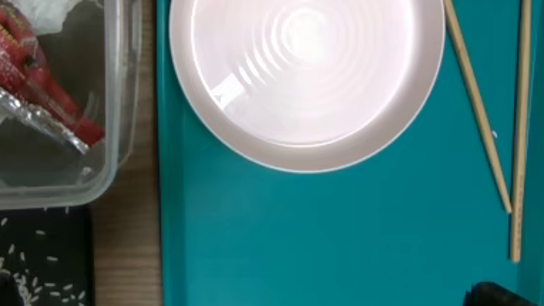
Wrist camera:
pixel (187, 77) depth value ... 11.4 inches
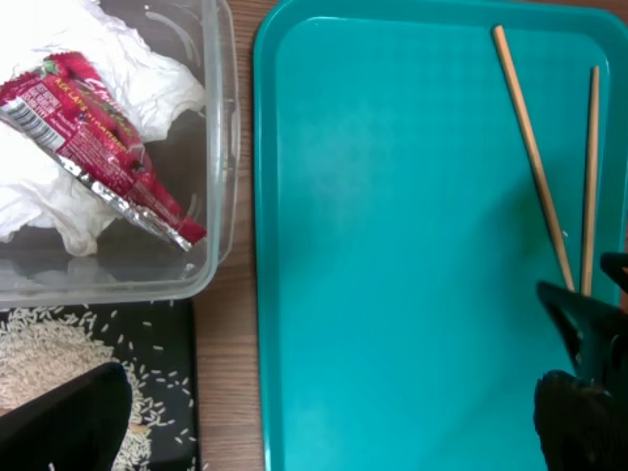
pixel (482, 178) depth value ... 13.0 inches
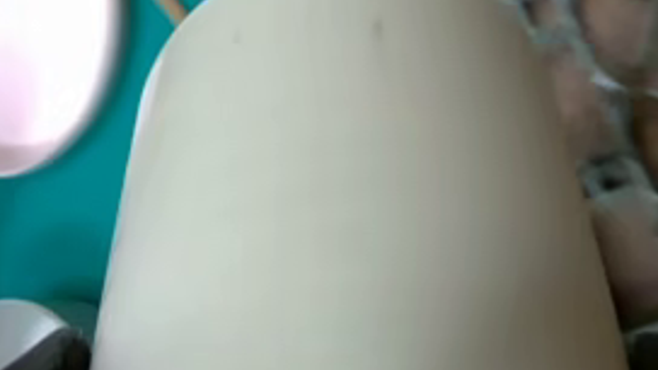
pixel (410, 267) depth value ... 3.0 inches
